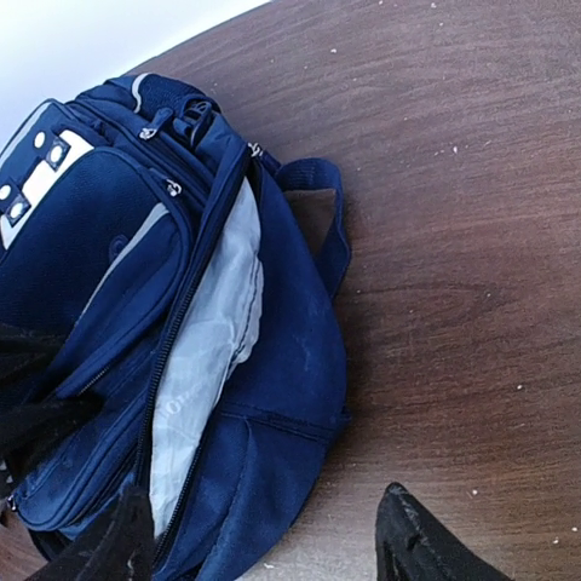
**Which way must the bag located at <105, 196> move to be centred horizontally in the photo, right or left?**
right

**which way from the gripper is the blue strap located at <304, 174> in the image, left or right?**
right

